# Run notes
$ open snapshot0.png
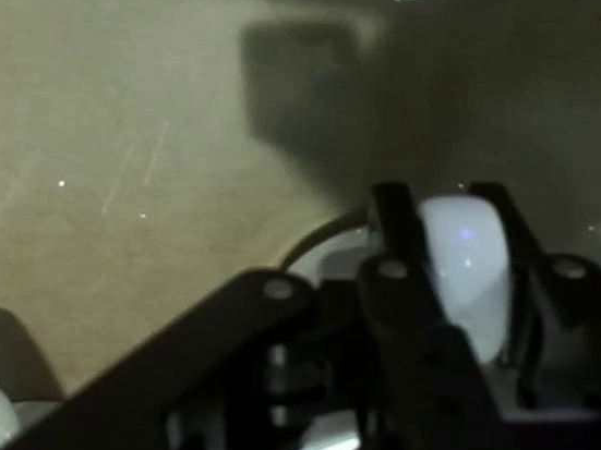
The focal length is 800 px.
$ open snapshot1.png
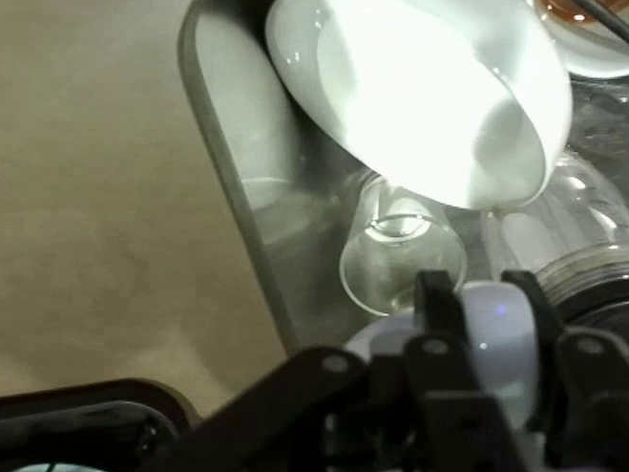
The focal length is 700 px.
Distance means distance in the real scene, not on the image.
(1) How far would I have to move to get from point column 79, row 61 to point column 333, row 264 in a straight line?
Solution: 24.7 cm
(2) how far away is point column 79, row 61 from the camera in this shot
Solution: 25.3 cm
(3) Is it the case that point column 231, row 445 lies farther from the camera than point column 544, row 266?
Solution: no
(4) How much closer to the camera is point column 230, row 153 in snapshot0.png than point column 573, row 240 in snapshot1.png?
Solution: 12.1 cm
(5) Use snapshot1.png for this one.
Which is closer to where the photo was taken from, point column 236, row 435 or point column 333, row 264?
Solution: point column 236, row 435
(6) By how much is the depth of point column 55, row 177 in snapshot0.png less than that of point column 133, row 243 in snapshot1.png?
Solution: 9.1 cm
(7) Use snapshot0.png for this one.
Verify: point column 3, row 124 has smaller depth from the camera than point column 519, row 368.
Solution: no
